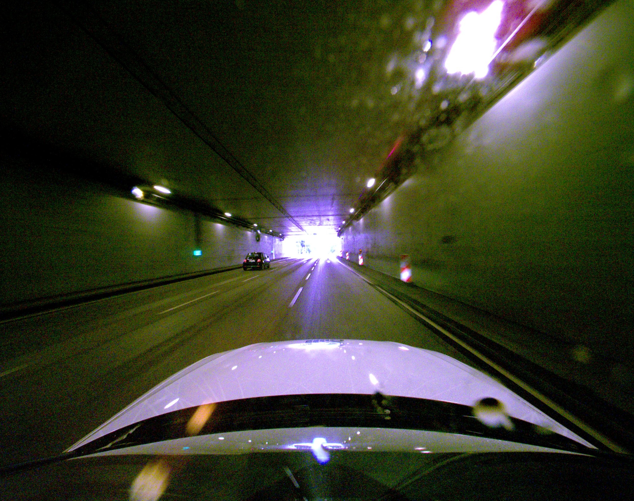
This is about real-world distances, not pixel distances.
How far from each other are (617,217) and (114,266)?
1451cm

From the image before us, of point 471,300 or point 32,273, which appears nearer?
point 471,300

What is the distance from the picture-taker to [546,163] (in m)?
3.63

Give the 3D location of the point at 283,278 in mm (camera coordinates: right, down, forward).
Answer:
(-2123, 1589, 13108)

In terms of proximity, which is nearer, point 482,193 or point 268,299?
point 482,193

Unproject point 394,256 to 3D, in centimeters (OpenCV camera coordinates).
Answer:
(359, 37, 1163)

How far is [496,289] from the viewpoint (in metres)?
4.78

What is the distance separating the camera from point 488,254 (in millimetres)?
5016

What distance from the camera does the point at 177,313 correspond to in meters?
6.05

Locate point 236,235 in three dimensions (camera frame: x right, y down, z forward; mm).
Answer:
(-8931, -1393, 25041)

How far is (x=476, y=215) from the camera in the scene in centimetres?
533

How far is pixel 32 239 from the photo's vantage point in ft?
24.1

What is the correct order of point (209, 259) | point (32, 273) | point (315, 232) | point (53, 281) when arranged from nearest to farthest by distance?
point (32, 273) → point (53, 281) → point (209, 259) → point (315, 232)

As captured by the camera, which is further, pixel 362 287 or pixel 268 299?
pixel 362 287

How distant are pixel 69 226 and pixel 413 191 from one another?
1252 centimetres

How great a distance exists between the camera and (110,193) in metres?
10.2

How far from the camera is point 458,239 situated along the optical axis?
608 cm

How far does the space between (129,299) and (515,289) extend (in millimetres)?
10995

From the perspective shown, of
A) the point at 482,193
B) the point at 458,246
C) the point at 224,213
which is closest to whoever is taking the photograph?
the point at 482,193

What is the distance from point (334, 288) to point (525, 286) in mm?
5985

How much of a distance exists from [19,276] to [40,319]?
223cm

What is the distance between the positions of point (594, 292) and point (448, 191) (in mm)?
4019

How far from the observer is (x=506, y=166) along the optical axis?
173 inches
